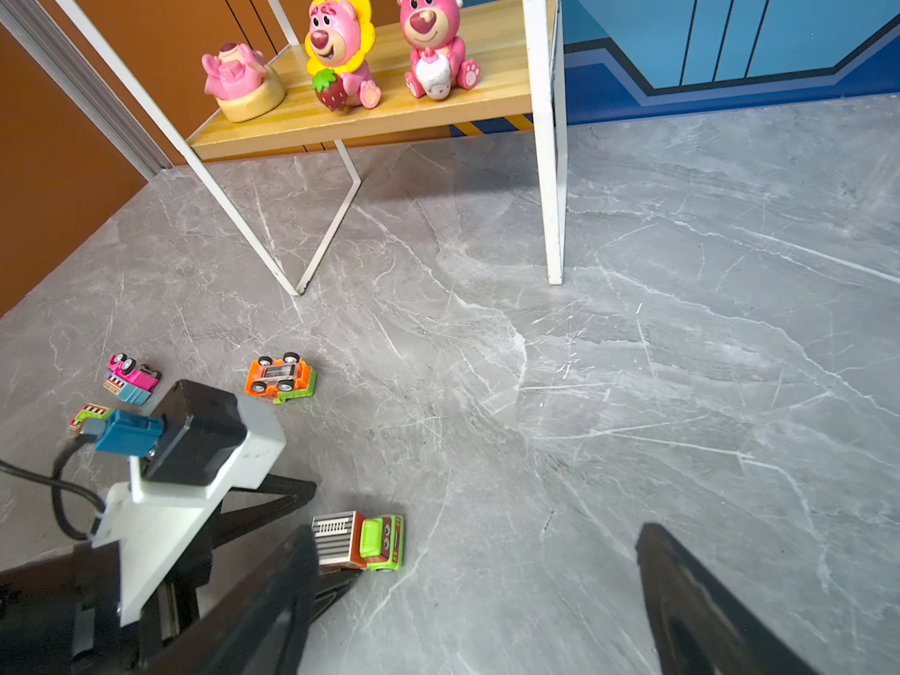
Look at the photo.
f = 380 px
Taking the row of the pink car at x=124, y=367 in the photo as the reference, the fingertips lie below it.
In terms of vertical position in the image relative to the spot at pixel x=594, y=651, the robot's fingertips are further up.
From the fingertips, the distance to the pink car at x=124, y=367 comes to 0.435 m.
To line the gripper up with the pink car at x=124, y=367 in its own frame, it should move 0.336 m left and 0.111 m down.
